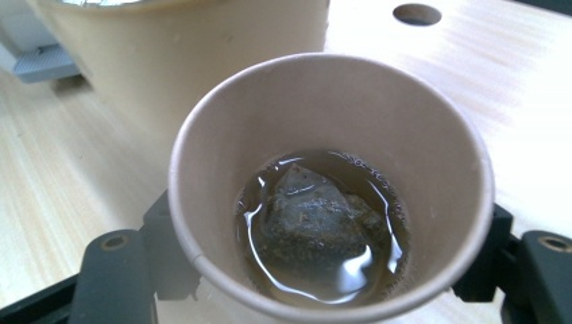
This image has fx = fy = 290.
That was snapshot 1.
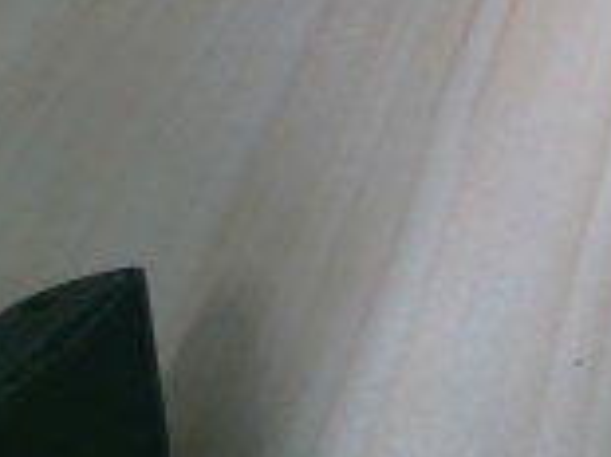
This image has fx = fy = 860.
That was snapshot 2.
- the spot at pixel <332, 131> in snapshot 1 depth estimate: 0.120 metres
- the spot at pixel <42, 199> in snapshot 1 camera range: 0.201 metres
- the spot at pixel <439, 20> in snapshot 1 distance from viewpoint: 0.302 metres
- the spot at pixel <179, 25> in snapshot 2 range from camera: 0.133 metres
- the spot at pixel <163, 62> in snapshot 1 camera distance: 0.108 metres
